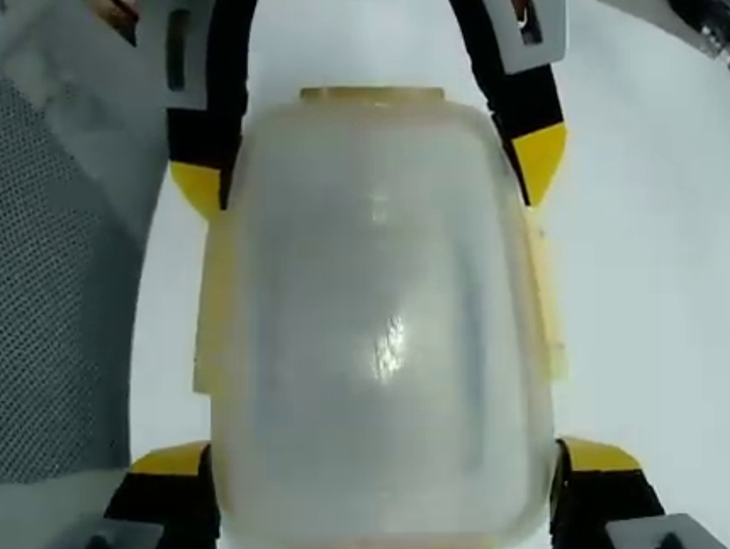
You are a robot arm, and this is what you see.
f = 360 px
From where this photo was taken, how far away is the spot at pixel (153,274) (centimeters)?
18.8 cm.
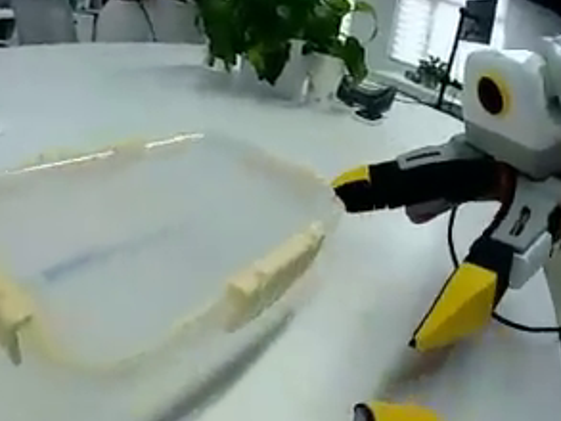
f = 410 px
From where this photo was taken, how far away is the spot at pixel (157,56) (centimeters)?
96.3 cm.
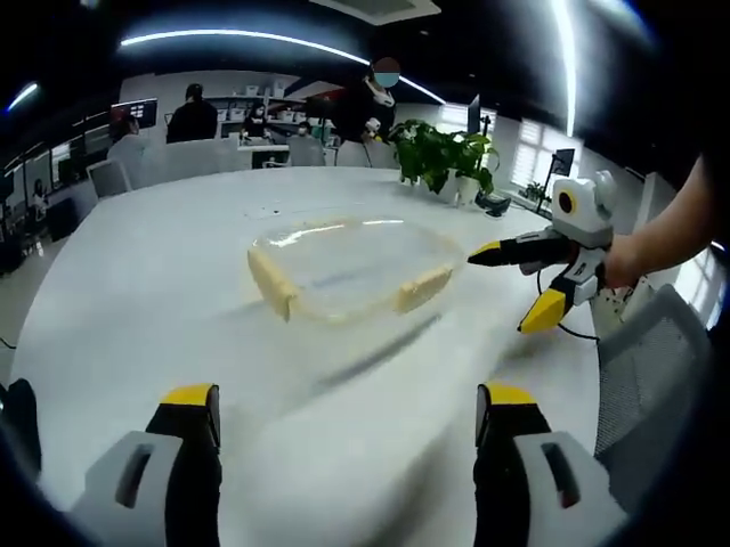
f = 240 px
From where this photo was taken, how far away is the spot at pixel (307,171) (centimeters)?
91.3 cm.
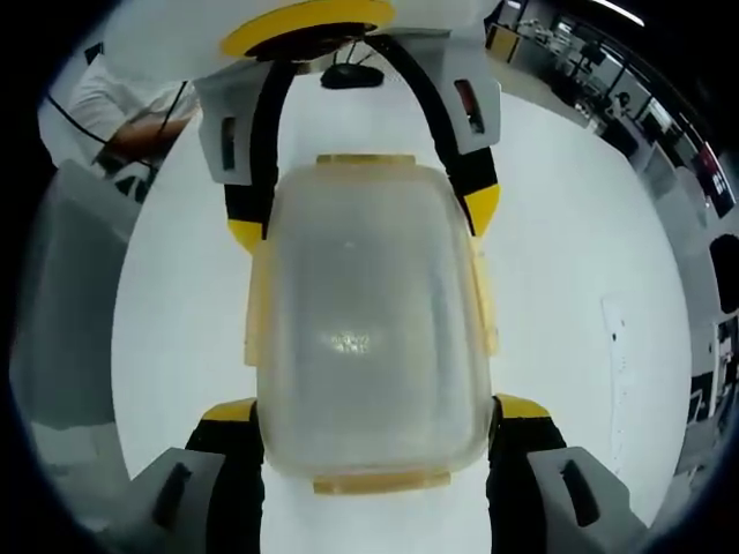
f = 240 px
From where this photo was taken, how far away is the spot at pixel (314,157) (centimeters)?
23.0 cm.
